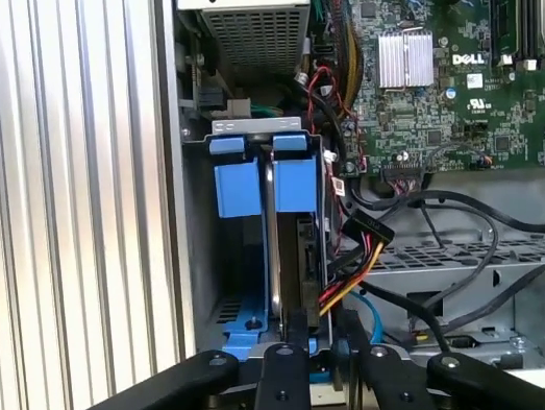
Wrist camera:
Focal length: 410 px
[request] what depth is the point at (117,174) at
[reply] 36.7 cm.
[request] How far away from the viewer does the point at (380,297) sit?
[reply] 24.3 cm.
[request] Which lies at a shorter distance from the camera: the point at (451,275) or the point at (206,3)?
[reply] The point at (206,3).
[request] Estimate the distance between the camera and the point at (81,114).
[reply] 36.3 cm.
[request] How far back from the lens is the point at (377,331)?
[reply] 21.4 cm.
